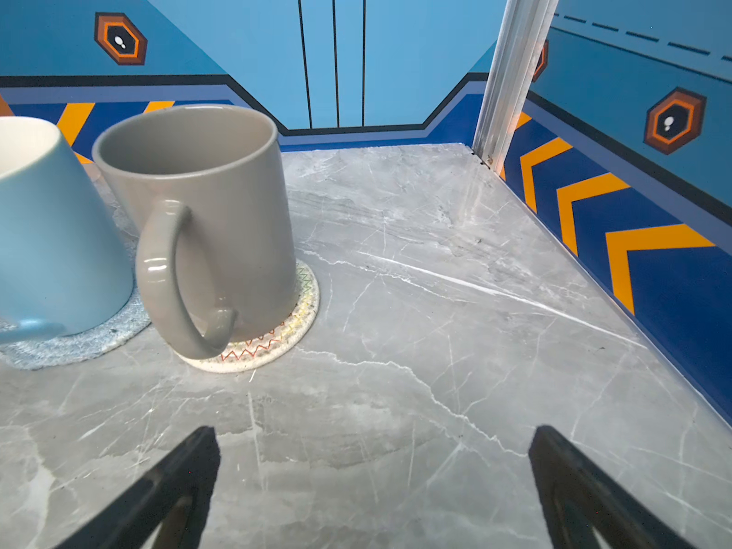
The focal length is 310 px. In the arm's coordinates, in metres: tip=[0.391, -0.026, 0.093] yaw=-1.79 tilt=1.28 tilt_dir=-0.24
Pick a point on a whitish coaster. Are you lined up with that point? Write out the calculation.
Whitish coaster: pixel (244, 355)
Going straight down, the gripper lands at: (368, 507)
Offset right in the picture ≈ -0.081 m
Offset up in the picture ≈ 0.074 m
Picture right, in the arm's axes = (cos(yaw), sin(yaw)) = (cos(-1.79), sin(-1.79)) = (-0.217, -0.976)
Picture up, in the arm's axes = (-sin(yaw), cos(yaw)) = (0.976, -0.217)
Move = offset right × picture right + offset up × picture up = -0.081 × (-0.217, -0.976) + 0.074 × (0.976, -0.217) = (0.090, 0.063) m
New position = tip + move = (0.391, -0.026) + (0.090, 0.063) = (0.481, 0.037) m
Length of the move = √(0.090² + 0.063²) = 0.110 m
Lined up (within 0.02 m)? 0.110 ≥ 0.02, so no
